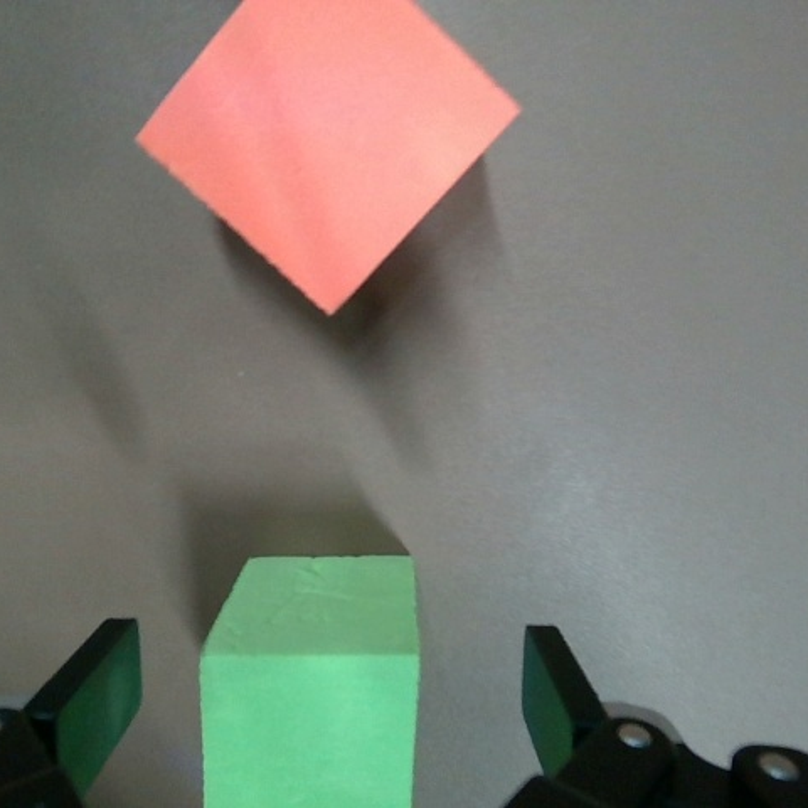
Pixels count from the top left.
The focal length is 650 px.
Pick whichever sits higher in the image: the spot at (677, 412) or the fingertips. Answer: the spot at (677, 412)
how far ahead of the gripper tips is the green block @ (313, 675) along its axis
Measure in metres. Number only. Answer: 0.007
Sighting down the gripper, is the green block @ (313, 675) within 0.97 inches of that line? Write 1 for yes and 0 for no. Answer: 1
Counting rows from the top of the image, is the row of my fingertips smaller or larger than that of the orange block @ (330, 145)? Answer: larger
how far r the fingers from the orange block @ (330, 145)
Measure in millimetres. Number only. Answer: 123
